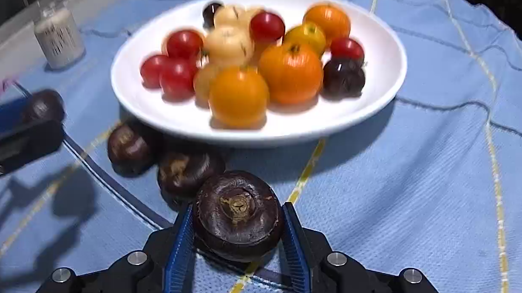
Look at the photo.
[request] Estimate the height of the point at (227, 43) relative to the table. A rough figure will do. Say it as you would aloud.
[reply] thirty-six millimetres
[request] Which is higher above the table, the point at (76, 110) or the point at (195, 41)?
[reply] the point at (195, 41)
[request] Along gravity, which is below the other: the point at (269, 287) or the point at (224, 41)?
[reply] the point at (269, 287)
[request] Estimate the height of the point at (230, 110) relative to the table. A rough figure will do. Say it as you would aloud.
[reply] thirty millimetres
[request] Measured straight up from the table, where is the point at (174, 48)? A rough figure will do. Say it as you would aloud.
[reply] thirty-nine millimetres
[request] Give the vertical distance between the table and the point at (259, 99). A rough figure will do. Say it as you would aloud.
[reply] thirty-three millimetres
